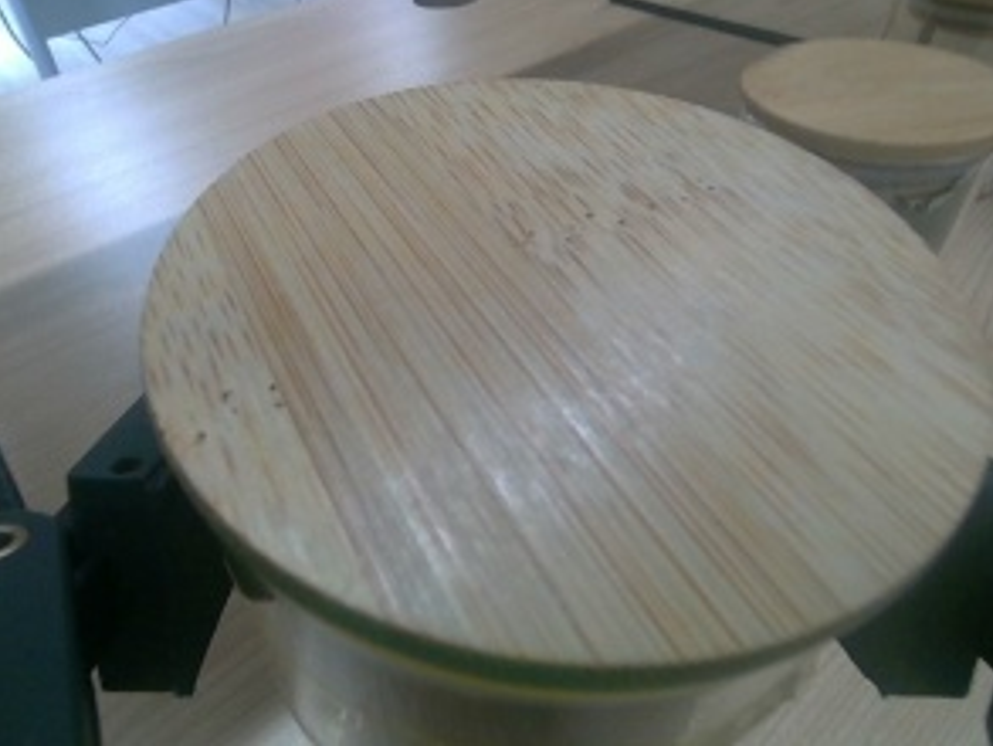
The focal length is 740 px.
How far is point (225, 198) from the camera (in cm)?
9.4
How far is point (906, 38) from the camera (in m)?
0.280
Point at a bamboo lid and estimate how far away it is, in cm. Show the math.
Pixel: (567, 381)
Edges: (147, 384), (987, 384)
Apparent size = 987 − 147 = 840 px
Real size ≈ 8.2 cm
Depth = focal length × real size / apparent size = 740 × 8.2 / 840 = 7.2 cm
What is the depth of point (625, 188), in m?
0.094
